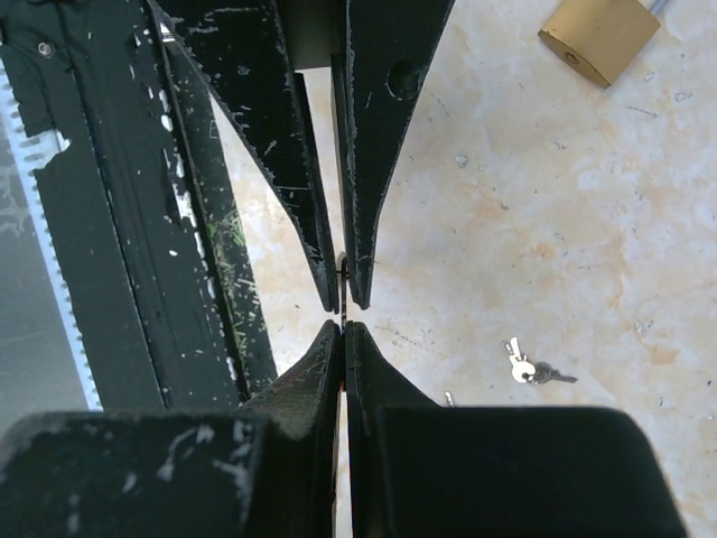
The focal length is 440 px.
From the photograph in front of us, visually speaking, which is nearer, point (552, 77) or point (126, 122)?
point (552, 77)

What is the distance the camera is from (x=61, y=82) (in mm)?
315

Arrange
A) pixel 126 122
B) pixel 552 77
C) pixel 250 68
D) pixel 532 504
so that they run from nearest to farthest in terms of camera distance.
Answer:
pixel 532 504 → pixel 250 68 → pixel 552 77 → pixel 126 122

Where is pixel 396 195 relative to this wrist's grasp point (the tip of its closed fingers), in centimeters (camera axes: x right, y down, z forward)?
(3.0, -7.4, 15.9)

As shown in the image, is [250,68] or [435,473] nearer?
[435,473]

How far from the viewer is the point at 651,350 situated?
1.001 ft

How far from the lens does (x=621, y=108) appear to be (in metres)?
0.285

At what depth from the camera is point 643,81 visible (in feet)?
0.924

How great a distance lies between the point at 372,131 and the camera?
9.8 cm

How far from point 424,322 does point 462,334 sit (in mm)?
29

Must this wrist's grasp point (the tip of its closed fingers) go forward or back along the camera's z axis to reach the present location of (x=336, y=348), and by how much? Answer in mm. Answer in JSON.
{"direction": "back", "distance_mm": 32}

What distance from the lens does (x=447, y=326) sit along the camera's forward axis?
318 mm

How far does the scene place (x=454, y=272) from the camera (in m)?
0.312

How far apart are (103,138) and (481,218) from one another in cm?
28.0

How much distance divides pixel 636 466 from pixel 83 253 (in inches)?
14.91

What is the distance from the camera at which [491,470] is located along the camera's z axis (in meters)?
0.032

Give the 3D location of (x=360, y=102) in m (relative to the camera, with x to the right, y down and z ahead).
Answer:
(0.000, -0.035, 0.091)

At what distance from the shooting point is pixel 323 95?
30.3 centimetres

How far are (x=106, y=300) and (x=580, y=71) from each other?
37.4 centimetres

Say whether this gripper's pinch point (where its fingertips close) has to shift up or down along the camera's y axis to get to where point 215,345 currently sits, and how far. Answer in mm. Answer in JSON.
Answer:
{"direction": "down", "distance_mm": 36}

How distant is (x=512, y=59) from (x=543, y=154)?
6.5cm

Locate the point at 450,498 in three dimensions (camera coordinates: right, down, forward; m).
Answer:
(0.006, 0.016, 0.030)

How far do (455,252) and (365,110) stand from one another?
0.747ft

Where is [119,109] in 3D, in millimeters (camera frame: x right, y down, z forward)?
(-174, -119, 317)

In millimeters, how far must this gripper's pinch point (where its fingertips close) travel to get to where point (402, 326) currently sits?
177

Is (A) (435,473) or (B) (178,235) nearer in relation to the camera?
(A) (435,473)

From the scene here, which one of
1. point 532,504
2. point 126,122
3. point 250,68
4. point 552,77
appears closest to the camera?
point 532,504
